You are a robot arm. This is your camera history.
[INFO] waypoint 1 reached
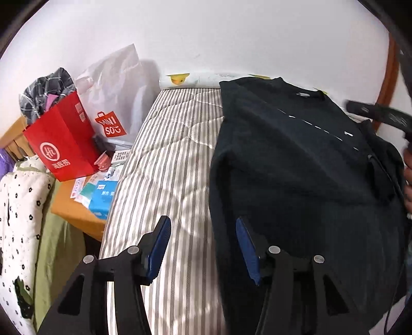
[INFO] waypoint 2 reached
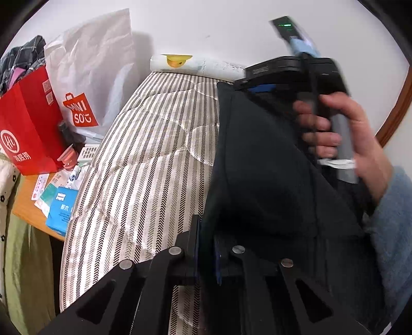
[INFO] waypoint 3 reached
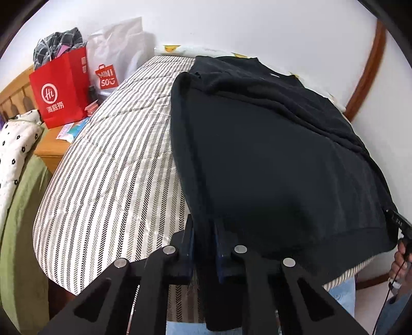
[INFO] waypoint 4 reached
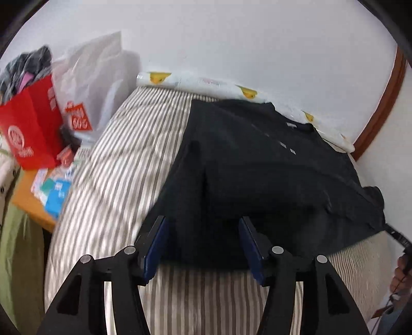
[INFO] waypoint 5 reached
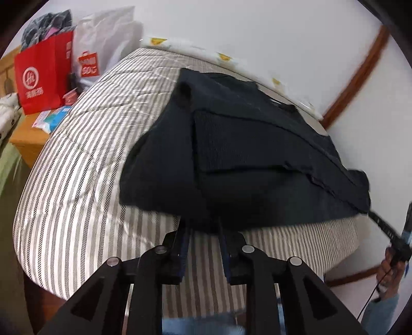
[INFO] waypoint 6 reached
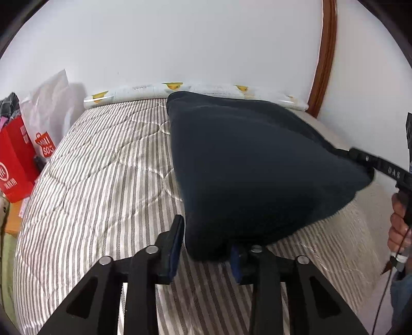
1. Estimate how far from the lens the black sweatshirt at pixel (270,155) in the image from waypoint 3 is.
around 17.4 cm
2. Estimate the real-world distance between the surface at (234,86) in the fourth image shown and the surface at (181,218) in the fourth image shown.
around 38.2 cm
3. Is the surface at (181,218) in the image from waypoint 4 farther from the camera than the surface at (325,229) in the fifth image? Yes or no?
no
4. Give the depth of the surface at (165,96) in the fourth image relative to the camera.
around 33.4 cm
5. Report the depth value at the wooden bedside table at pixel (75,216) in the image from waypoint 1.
around 35.3 cm
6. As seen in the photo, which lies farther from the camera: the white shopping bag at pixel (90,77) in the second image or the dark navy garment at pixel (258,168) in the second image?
the white shopping bag
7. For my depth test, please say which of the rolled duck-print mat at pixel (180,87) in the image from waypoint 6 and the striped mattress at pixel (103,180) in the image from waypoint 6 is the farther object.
the rolled duck-print mat
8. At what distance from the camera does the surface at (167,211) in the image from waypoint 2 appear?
around 12.5 cm
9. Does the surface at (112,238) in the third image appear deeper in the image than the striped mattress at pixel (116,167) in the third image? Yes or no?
no
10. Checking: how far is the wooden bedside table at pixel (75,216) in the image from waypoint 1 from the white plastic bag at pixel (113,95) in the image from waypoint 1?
around 36.8 cm
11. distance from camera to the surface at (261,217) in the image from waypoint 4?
around 17.9 cm
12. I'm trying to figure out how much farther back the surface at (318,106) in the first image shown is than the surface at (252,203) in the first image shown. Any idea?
around 16.2 cm
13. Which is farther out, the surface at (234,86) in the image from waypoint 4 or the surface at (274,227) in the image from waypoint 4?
the surface at (234,86) in the image from waypoint 4
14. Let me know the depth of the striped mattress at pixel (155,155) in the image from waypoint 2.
around 15.6 cm
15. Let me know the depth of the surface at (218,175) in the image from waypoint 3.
around 14.9 cm
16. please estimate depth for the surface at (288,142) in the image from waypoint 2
around 15.8 cm
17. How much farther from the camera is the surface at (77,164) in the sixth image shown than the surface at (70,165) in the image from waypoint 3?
6.3 cm
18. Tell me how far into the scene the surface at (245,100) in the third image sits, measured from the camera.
around 23.9 cm
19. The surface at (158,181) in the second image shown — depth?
around 13.9 cm
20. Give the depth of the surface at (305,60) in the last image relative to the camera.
around 42.2 cm
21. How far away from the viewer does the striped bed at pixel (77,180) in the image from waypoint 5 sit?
around 11.2 cm
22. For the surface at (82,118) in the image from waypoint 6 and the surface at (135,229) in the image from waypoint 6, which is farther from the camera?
the surface at (82,118) in the image from waypoint 6
